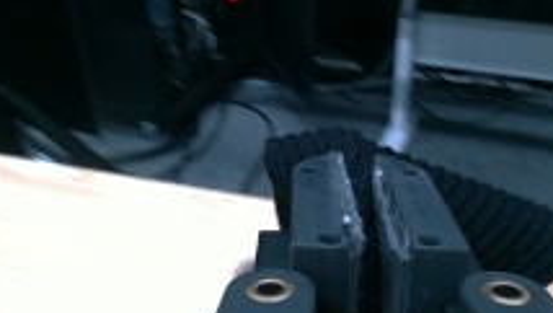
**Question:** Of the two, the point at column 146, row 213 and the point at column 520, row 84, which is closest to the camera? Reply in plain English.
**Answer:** Between the point at column 146, row 213 and the point at column 520, row 84, the one more in the foreground is the point at column 146, row 213.

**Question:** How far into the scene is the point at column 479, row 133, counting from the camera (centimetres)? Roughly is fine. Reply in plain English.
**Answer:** The range from the camera to the point at column 479, row 133 is 170 cm.

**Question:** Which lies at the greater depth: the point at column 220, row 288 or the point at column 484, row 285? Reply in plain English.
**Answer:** Of the point at column 220, row 288 and the point at column 484, row 285, the one with the larger depth is the point at column 220, row 288.

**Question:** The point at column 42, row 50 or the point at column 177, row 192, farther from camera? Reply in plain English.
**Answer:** Checking the point at column 42, row 50 against the point at column 177, row 192, the farther from the camera turns out to be the point at column 42, row 50.

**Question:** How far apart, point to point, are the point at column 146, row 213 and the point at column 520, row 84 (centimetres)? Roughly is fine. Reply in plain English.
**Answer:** The point at column 146, row 213 and the point at column 520, row 84 are 174 cm apart.

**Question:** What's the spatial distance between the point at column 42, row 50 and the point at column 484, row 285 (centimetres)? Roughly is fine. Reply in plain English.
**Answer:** In the real scene, the point at column 42, row 50 and the point at column 484, row 285 are separated by 163 cm, point to point.

